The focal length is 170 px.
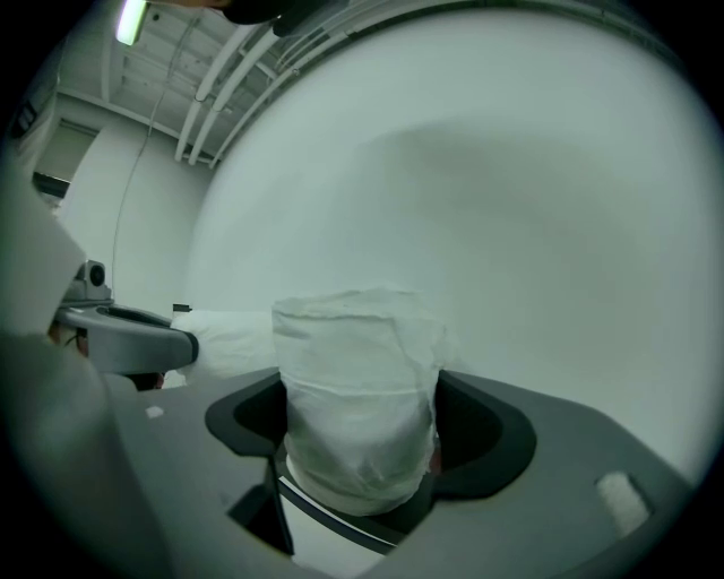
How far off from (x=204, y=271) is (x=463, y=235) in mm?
714

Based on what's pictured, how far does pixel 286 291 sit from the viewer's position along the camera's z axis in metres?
0.22

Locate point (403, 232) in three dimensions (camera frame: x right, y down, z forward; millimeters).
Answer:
(37, -51, 153)

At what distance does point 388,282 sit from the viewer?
150mm

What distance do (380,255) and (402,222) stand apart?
38 mm

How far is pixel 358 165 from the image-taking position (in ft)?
0.63

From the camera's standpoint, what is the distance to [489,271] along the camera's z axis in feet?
0.38

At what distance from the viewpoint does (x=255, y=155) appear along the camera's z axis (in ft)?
1.36

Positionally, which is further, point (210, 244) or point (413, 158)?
point (210, 244)

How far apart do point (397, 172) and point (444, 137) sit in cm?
7.0

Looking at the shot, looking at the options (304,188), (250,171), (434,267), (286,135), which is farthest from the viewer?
(250,171)

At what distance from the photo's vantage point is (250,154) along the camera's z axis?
448 mm

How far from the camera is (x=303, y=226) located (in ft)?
0.73

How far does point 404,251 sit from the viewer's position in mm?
150

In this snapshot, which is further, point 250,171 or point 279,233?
point 250,171

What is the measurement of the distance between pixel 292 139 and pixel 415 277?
433mm

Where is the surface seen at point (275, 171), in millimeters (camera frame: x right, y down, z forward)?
(-193, -256, 309)
